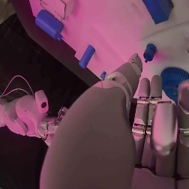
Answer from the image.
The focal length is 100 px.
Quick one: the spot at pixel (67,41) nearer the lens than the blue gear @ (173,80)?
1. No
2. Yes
1. No
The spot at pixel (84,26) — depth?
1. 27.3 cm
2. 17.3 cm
2. 17.3 cm
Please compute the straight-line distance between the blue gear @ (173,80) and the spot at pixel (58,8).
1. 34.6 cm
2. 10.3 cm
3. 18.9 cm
3. 18.9 cm
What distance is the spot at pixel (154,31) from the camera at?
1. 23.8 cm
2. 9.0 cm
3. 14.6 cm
2. 9.0 cm
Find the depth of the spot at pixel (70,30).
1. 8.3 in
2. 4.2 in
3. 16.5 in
1. 8.3 in
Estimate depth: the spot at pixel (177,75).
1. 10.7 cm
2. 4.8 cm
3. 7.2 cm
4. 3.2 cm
1. 10.7 cm
